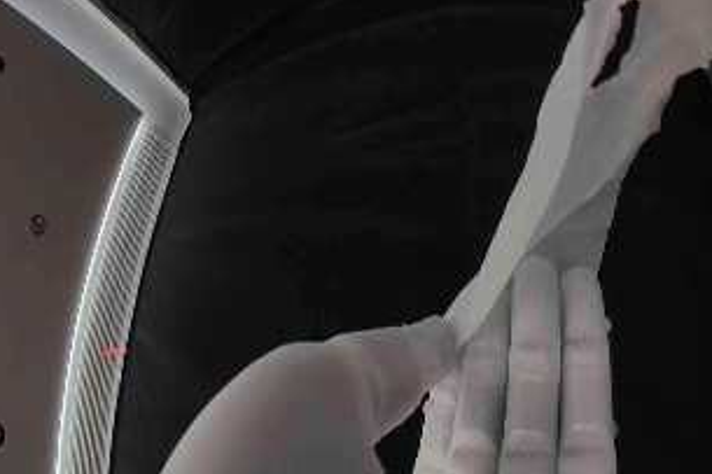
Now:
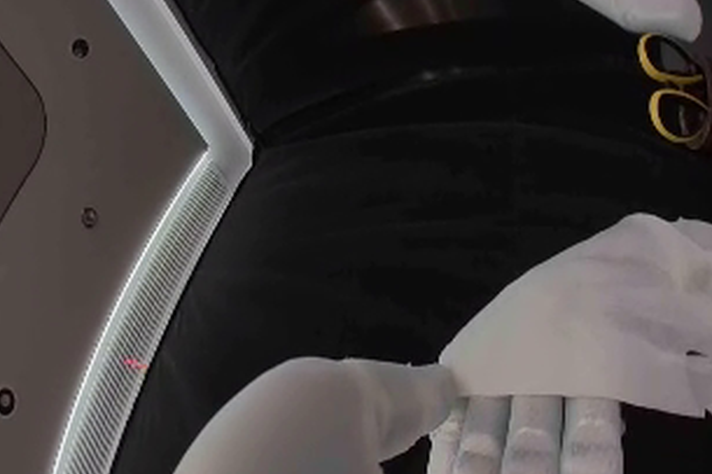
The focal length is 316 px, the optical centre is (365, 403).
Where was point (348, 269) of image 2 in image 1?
[304, 190]
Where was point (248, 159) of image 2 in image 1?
[186, 113]
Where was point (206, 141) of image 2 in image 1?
[140, 108]
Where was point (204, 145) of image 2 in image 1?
[138, 113]
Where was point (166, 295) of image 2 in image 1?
[129, 273]
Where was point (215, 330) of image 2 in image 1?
[183, 290]
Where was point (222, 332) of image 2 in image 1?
[190, 290]
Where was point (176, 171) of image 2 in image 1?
[115, 148]
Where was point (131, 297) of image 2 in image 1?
[95, 287]
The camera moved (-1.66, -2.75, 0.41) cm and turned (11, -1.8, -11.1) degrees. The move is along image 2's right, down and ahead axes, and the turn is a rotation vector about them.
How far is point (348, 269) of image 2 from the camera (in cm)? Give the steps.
Same point in image 1: (304, 190)
Lens distortion: too large to triangulate
Depth by eye ~ 84.3 cm
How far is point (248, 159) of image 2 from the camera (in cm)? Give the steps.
Same point in image 1: (186, 113)
Lens distortion: too large to triangulate
Depth by eye ~ 136.0 cm
